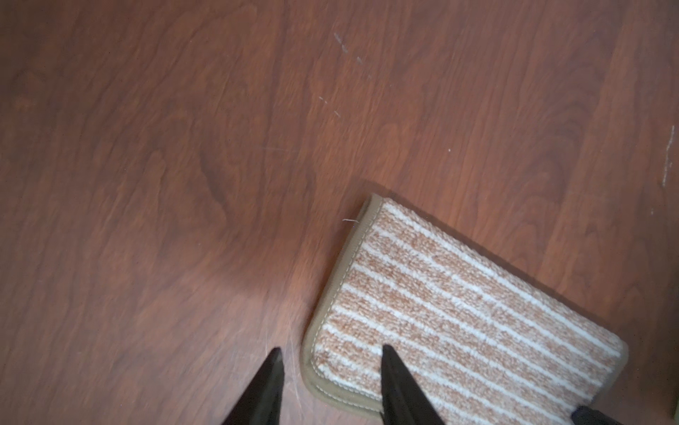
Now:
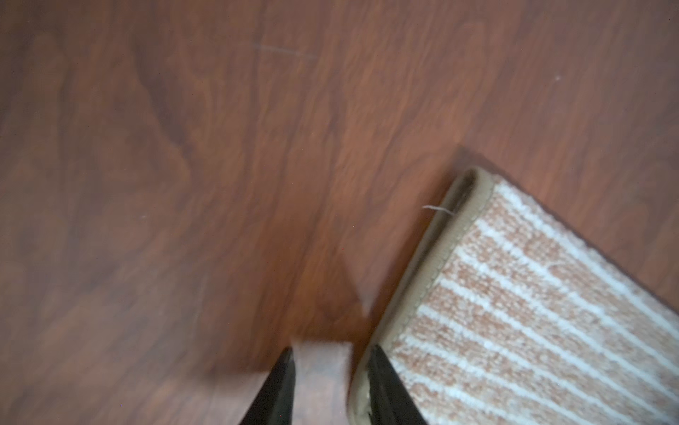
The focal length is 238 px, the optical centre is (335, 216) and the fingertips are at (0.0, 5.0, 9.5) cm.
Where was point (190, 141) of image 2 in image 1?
[227, 200]
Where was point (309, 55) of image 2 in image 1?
[293, 150]
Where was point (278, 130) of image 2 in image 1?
[276, 191]
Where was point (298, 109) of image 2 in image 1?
[287, 180]
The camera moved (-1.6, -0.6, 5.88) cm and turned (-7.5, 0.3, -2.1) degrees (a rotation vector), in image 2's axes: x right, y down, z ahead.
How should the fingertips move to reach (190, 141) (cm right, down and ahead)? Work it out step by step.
In image 1: (227, 200)
Lens distortion: small
With the camera's turn undone = (227, 200) rotated by (7.5, -0.3, 2.1) degrees = (225, 164)
Shift in x = 225 - 190 = 35 px
Pixels from centre = 225 - 335 = -110 px
Depth = (focal length * move right - pixels from centre * move ahead) / shift = (238 * (-1.6) - (-110) * 5.88) / 35 = (-380.8 - (-646.8)) / 35 = 266 / 35 = 7.6 cm
Right of the camera = (x - centre x) * depth / focal length = (190 - 335) * 7.6 / 238 = -4.6 cm
Down from the camera = (y - centre y) * depth / focal length = (141 - 216) * 7.6 / 238 = -2.4 cm
Offset = (right, down, depth) - fingertips = (-4.6, -2.4, 7.6) - (0.0, 5.0, 9.5) = (-4.6, -7.4, -1.9) cm
Would closing now pinch that exact spot? no
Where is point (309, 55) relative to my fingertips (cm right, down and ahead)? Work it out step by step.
In image 1: (293, 150)
Lens distortion: small
With the camera's turn undone = (293, 150) rotated by (7.5, -0.3, 2.1) degrees = (293, 113)
Shift in y = 113 - 55 = 58 px
Pixels from centre = 113 - 216 = -103 px
Depth = (focal length * move down - pixels from centre * move ahead) / shift = (238 * (-0.6) - (-103) * 5.88) / 58 = (-142.8 - (-605.64)) / 58 = 462.84 / 58 = 8.0 cm
Right of the camera ≈ -0.8 cm
Down from the camera ≈ -5.1 cm
Offset = (right, down, depth) - fingertips = (-0.8, -5.1, 8.0) - (0.0, 5.0, 9.5) = (-0.8, -10.1, -1.5) cm
Would closing now pinch that exact spot? no
